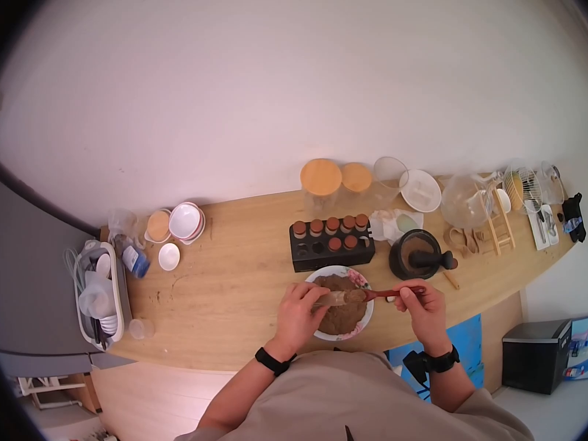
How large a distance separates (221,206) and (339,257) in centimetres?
40.0

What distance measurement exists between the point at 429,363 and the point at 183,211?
28.21 inches

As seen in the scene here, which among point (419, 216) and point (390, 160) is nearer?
point (390, 160)

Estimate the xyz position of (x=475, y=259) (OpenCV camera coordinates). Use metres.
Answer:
(0.615, 0.134, 0.576)

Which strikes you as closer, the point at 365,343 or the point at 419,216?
the point at 365,343

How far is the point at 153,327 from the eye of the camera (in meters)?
0.564

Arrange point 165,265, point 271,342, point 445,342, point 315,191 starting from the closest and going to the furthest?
1. point 445,342
2. point 271,342
3. point 315,191
4. point 165,265

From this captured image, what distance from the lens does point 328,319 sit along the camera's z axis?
52.2 cm

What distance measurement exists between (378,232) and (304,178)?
0.937 feet

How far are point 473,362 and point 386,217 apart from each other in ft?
4.448

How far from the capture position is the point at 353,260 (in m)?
0.573

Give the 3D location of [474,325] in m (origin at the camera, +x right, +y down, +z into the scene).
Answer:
(1.165, 0.701, 1.000)

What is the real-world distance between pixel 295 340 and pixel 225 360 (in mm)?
311

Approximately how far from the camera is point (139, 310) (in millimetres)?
592

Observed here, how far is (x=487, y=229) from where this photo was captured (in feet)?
1.811

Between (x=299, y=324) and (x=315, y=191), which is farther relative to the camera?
(x=315, y=191)

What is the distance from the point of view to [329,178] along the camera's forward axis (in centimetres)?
52.2

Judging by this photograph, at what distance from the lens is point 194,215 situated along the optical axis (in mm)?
611

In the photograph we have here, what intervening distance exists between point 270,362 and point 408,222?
55.3 centimetres

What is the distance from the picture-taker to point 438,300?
0.283 m

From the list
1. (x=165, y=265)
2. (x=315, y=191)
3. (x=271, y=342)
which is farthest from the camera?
(x=165, y=265)

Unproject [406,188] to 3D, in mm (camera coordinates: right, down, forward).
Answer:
(365, -105, 663)

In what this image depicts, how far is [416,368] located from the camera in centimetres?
29.3
